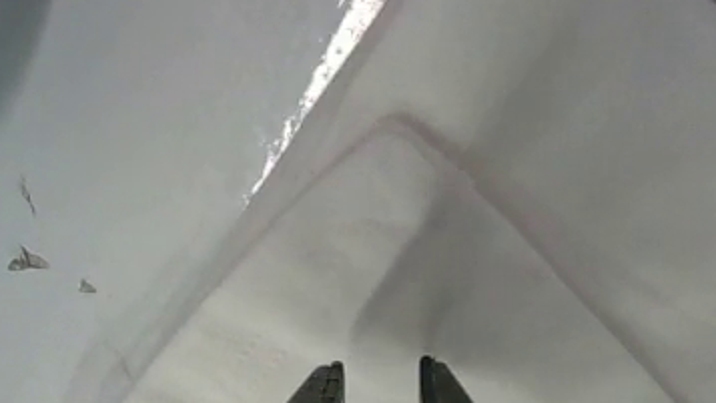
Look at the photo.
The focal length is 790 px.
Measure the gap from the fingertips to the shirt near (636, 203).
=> 0.058 m
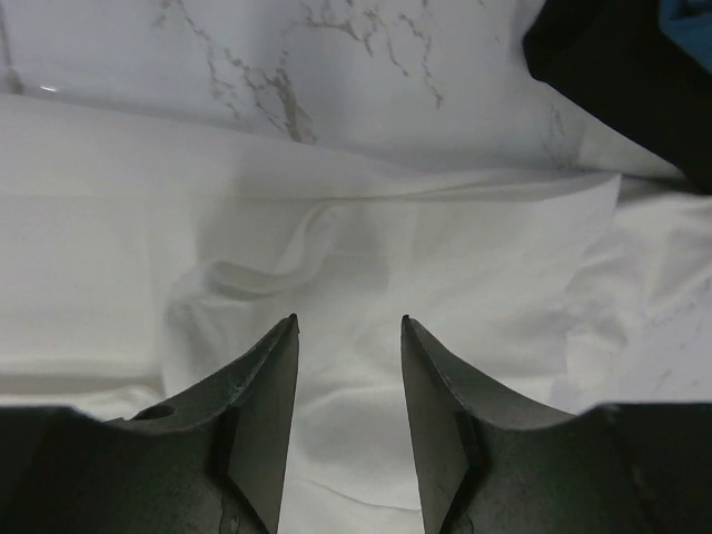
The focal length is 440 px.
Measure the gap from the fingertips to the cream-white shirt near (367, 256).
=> 0.034 m
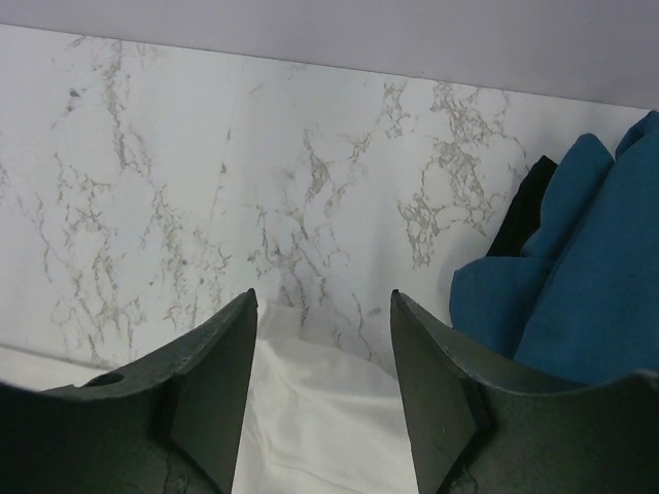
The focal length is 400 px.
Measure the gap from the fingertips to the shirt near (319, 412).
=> 0.151 m
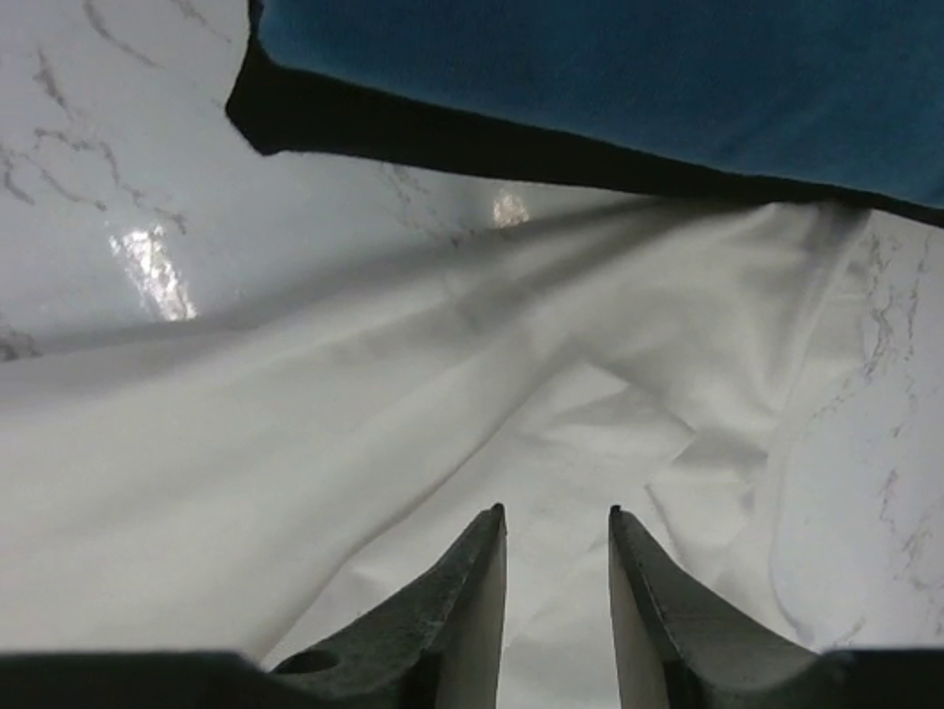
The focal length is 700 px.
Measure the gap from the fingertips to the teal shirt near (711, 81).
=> 0.089 m
